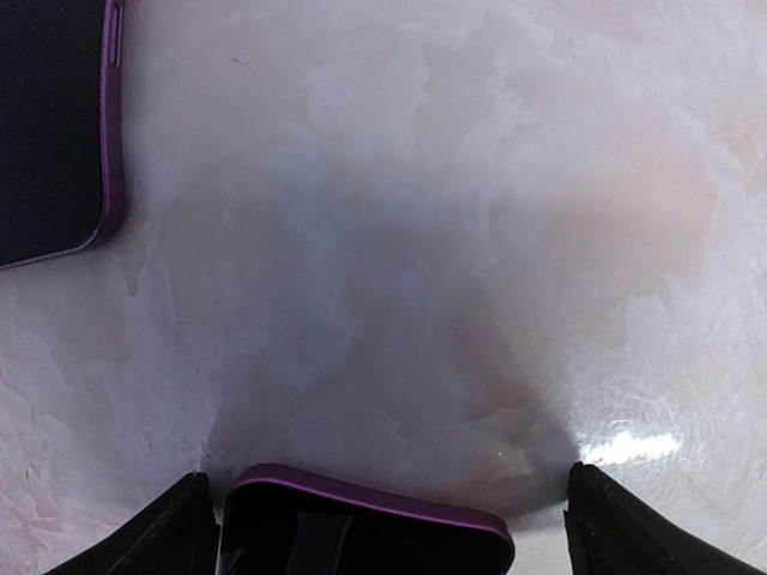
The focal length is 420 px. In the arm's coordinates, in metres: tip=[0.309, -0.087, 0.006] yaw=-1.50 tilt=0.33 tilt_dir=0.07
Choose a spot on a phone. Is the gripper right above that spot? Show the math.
Phone: pixel (62, 182)
Going straight down, the gripper lands at: (390, 497)
Gap right in the picture ≈ -0.074 m
Gap up in the picture ≈ 0.078 m
Picture right, in the arm's axes = (cos(yaw), sin(yaw)) = (cos(-1.50), sin(-1.50)) = (0.071, -0.997)
Picture up, in the arm's axes = (-sin(yaw), cos(yaw)) = (0.997, 0.071)
Move = gap right × picture right + gap up × picture up = -0.074 × (0.071, -0.997) + 0.078 × (0.997, 0.071) = (0.073, 0.079) m
Target = tip + move = (0.309, -0.087) + (0.073, 0.079) = (0.382, -0.008) m
Distance to move = √(0.073² + 0.079²) = 0.108 m
Lined up (within 0.02 m)? 0.108 ≥ 0.02, so no
